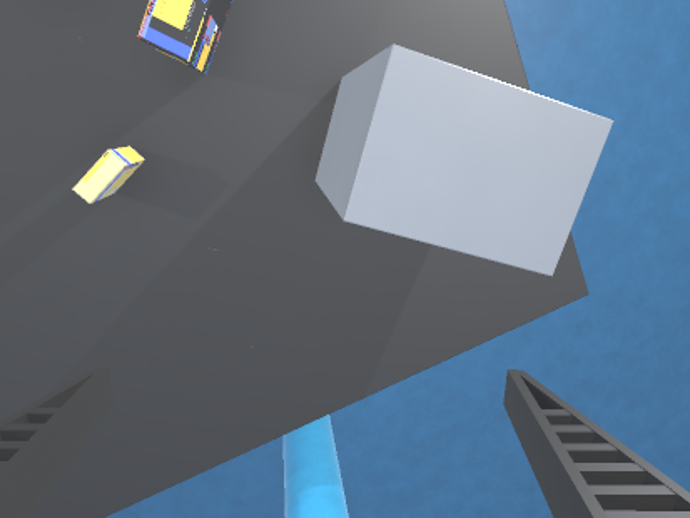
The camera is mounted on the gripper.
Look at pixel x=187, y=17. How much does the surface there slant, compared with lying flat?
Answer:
0 deg.
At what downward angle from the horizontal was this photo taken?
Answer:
75 deg.
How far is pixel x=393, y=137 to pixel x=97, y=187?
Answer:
27.7 centimeters.
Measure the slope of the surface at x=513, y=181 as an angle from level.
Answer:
0 deg.
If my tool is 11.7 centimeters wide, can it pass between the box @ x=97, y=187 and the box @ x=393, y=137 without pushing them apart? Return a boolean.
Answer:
True
